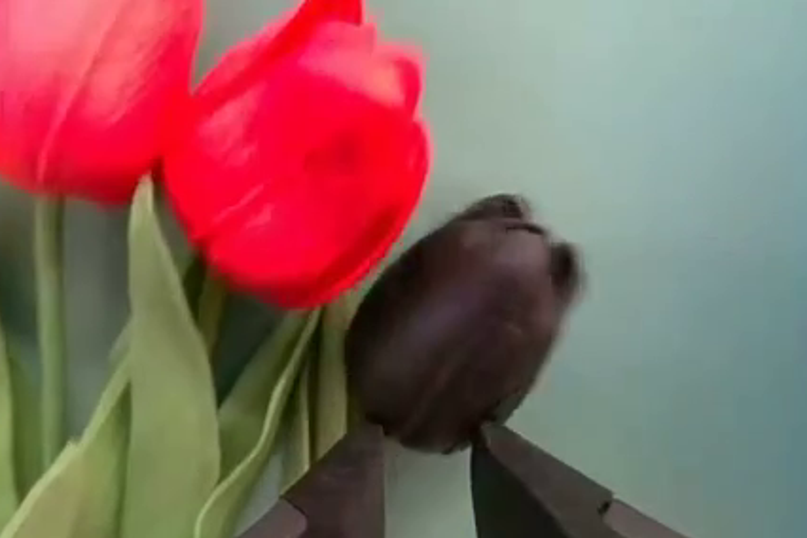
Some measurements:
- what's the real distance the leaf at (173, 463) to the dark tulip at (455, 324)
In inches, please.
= 2.1
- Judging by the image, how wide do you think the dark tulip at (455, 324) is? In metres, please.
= 0.041
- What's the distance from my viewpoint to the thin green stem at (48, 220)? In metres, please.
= 0.107
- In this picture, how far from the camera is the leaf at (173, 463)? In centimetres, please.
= 10.6
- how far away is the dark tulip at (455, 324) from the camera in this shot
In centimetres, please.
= 9.6
